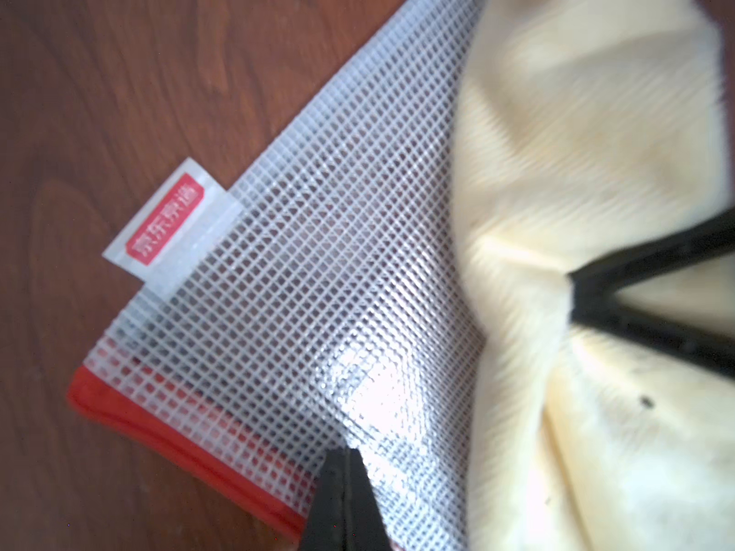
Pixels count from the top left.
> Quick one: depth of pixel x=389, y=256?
about 101 mm
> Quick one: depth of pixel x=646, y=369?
about 102 mm
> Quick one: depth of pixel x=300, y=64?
about 91 mm
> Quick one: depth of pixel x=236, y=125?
about 86 mm
